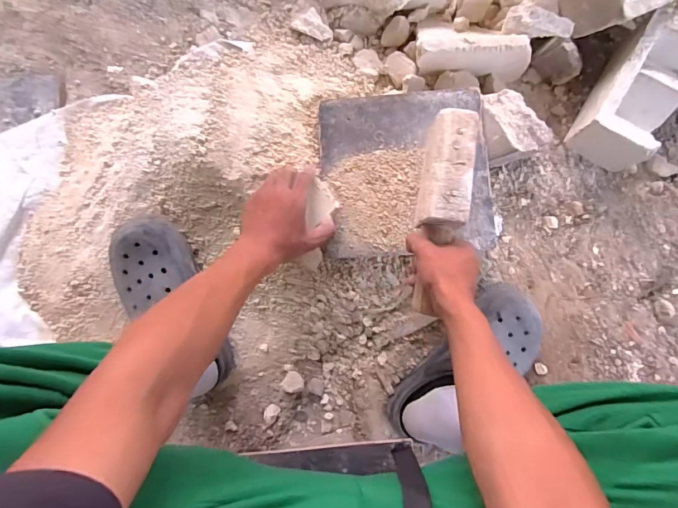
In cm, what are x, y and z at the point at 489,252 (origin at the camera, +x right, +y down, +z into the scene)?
(23.7, -0.2, 68.6)

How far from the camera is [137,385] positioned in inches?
10.98

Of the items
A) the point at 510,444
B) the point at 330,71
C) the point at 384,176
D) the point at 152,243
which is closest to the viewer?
the point at 510,444

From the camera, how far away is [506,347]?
61.2cm

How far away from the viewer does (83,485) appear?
0.736 ft

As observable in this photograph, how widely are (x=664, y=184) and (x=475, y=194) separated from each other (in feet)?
1.019

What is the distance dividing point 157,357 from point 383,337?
429 mm

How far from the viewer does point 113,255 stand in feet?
1.942

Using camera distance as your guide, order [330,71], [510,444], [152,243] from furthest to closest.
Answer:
1. [330,71]
2. [152,243]
3. [510,444]

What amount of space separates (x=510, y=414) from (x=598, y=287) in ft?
1.378

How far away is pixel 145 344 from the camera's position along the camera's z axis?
0.974 feet

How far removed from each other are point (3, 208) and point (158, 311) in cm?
56.6

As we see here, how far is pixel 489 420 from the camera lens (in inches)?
14.45

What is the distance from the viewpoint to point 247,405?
68.5 centimetres

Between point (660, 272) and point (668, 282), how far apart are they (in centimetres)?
1.9

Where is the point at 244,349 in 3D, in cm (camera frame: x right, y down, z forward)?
(-14.9, 15.0, 67.7)

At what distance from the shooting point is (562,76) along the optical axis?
2.295ft

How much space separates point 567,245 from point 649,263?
125mm

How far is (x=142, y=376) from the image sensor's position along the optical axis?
0.284 meters

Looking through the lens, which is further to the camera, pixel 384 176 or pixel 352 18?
pixel 352 18

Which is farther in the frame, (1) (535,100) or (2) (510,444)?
(1) (535,100)

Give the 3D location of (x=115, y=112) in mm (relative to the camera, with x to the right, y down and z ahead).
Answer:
(-378, -239, 722)

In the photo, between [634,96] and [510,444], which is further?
[634,96]
